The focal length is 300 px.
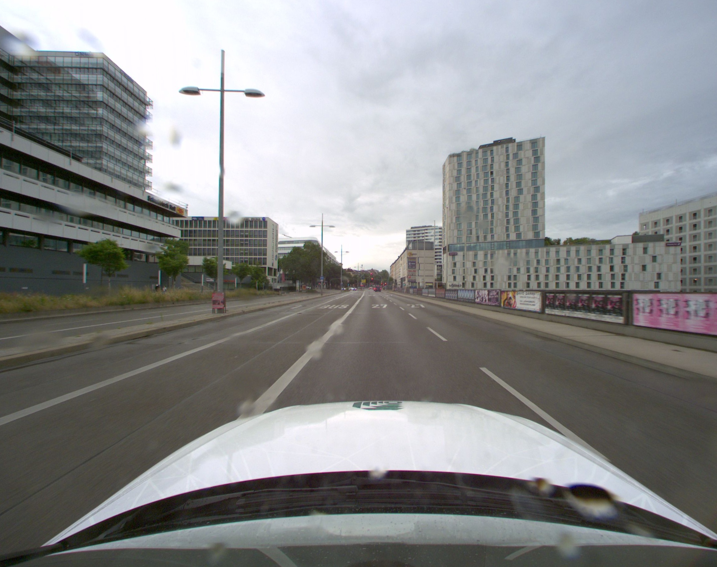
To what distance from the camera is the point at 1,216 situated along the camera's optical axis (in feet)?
113

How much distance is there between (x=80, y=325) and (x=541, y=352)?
61.5 feet

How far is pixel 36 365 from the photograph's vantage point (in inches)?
271

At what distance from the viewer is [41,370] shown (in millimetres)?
6279

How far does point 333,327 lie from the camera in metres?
11.6

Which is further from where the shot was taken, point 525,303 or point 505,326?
point 525,303

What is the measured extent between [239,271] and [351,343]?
49.4 m

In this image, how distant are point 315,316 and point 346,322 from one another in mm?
3584

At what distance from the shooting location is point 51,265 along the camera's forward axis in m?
40.9

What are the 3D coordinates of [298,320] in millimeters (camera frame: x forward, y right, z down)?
(14616, -2813, 1736)

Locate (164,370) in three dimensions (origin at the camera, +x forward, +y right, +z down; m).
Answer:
(5.97, -3.67, 1.63)

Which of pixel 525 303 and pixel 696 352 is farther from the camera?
pixel 525 303

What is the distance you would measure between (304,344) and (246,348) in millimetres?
1463

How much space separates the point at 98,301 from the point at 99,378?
78.8 ft

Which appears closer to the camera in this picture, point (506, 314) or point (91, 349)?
point (91, 349)

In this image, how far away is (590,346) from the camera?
699 cm

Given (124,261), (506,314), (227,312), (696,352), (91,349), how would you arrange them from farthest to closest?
1. (124,261)
2. (227,312)
3. (506,314)
4. (91,349)
5. (696,352)

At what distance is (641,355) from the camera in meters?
5.67

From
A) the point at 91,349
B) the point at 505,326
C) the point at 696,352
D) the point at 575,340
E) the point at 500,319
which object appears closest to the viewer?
the point at 696,352

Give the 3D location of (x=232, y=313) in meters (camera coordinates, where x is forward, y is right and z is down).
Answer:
(17.01, -6.84, 1.61)

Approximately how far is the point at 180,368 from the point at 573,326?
11.2 meters

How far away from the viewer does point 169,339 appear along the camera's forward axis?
969 cm

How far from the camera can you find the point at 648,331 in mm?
7402
